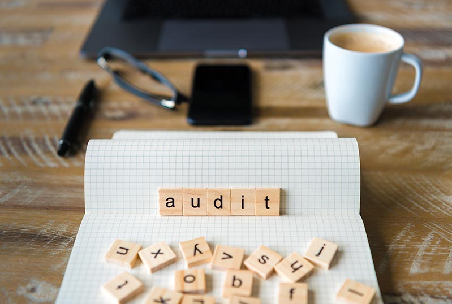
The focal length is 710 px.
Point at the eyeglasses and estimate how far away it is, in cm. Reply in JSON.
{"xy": [140, 69], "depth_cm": 79.0}
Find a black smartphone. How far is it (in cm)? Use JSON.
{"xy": [221, 95], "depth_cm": 72.9}
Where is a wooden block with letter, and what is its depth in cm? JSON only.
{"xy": [355, 292], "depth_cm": 52.3}
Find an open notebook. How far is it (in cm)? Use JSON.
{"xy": [222, 166], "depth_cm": 58.6}
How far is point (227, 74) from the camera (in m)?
0.767
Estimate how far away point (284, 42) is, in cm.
82.1
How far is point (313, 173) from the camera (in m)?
0.585
